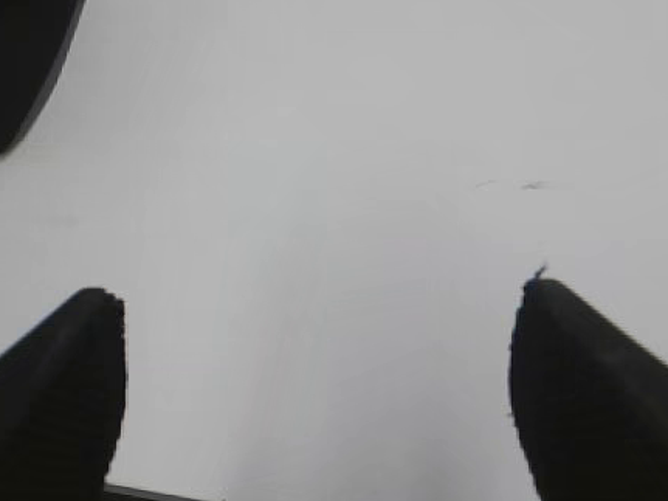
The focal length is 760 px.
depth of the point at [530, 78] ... 16.6 inches.
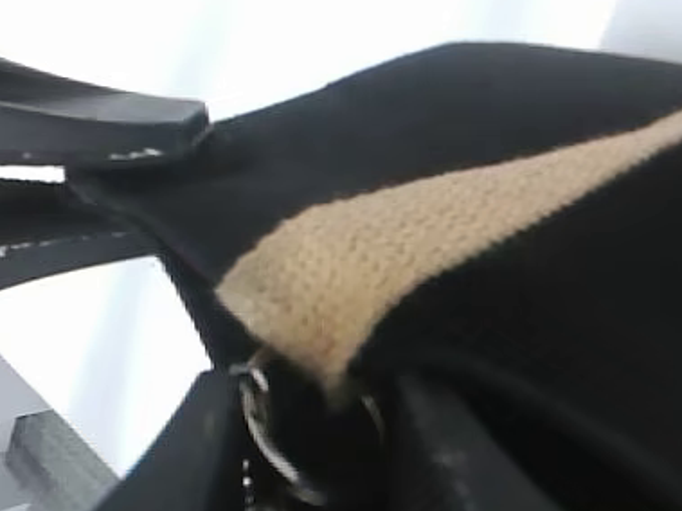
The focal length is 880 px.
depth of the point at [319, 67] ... 13.3 inches.
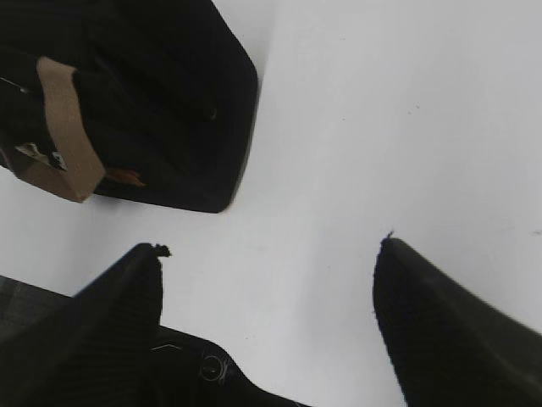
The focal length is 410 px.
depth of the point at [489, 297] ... 13.3 inches.
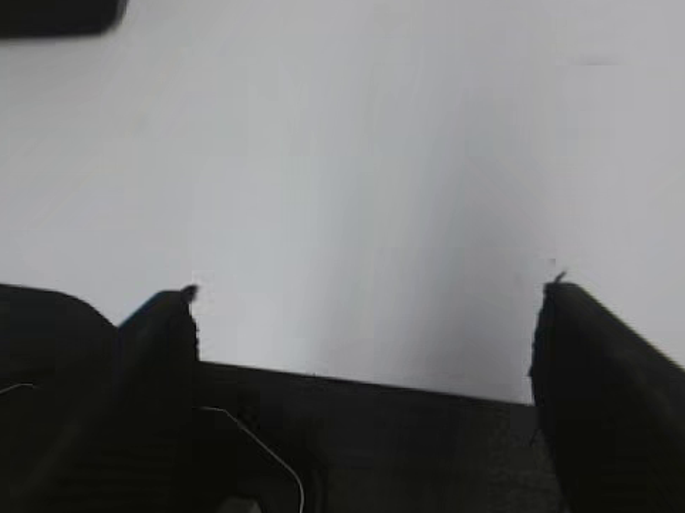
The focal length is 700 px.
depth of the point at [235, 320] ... 14.0 inches.
